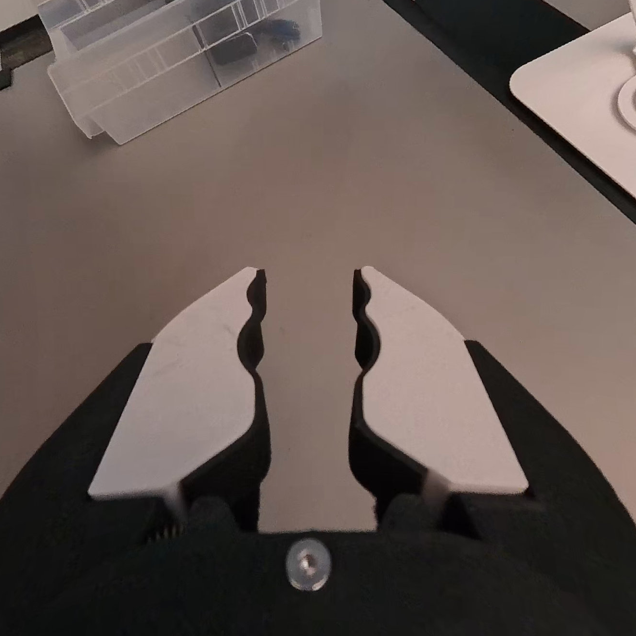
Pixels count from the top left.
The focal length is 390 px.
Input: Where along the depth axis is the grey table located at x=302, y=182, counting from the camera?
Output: It's 13.9 inches away.
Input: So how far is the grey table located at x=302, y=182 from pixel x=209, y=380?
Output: It's about 12.0 inches.
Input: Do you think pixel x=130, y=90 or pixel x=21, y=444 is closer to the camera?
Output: The closer one is pixel x=21, y=444.
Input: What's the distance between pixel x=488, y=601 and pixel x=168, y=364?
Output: Estimated: 2.8 inches.
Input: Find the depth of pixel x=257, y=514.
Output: 10.1 inches, roughly.
